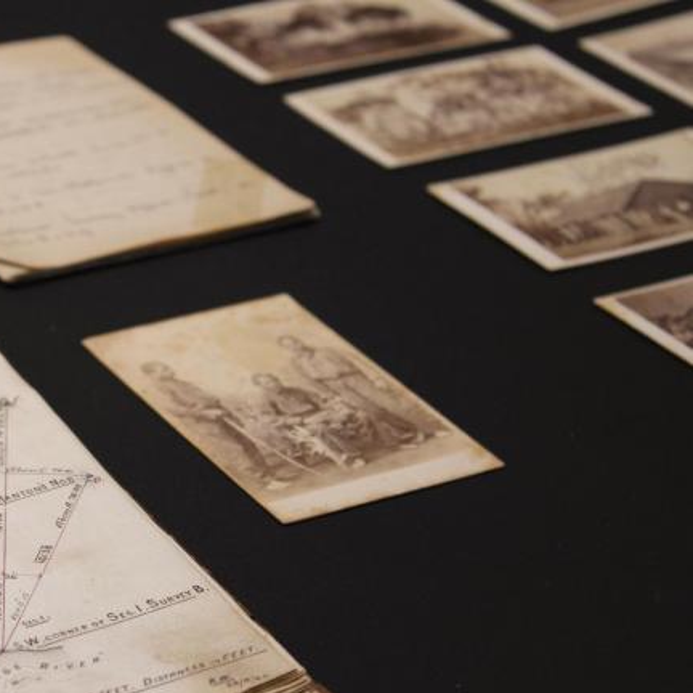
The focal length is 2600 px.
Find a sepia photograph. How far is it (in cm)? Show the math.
Pixel: (287, 406)
Edges: (89, 339), (496, 467)
Apparent span = sqrt((496 - 89)^2 + (467 - 339)^2) = 427 px
Actual span ≈ 11.4 cm
Depth = focal length * actual span / apparent span = 2600 * 11.4 / 427 = 69.4 cm
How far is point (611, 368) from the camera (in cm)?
72.6
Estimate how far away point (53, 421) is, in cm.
66.8
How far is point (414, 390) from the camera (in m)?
0.706
